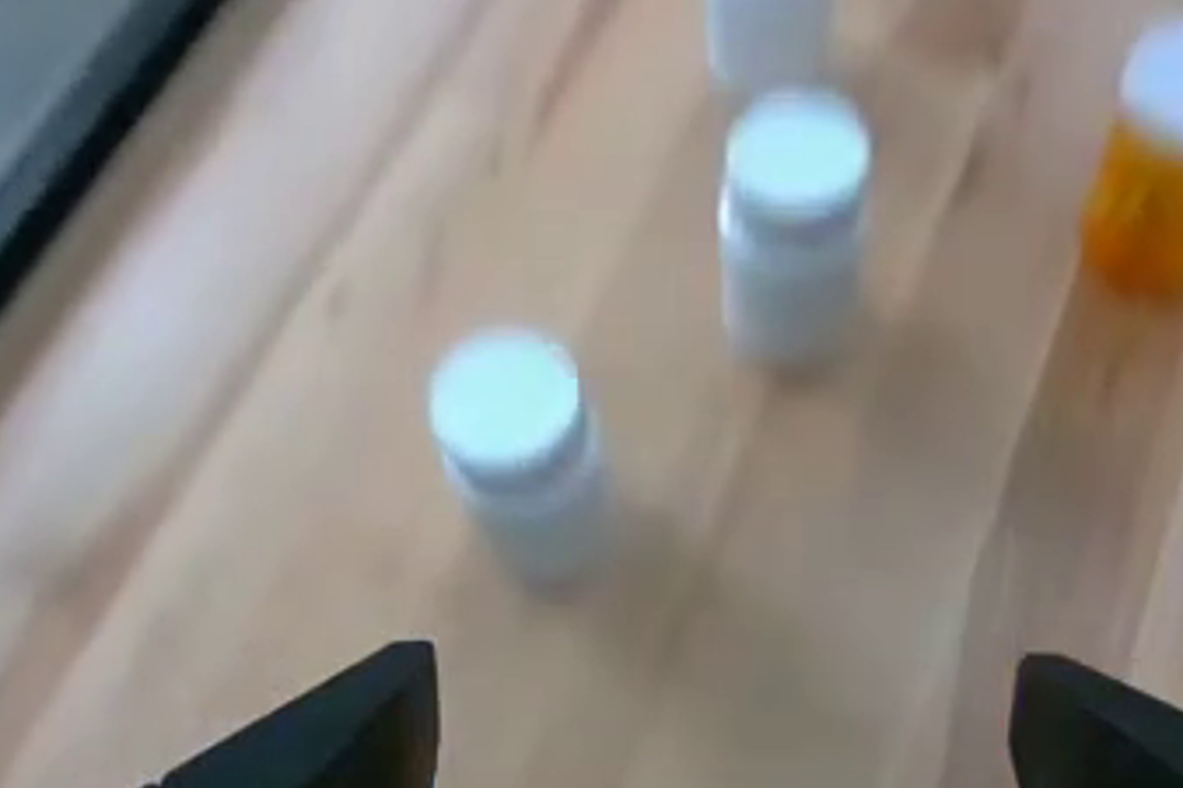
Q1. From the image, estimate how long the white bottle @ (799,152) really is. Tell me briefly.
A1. around 7.6 cm

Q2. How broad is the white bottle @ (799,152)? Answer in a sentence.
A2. It's about 3.6 cm across.

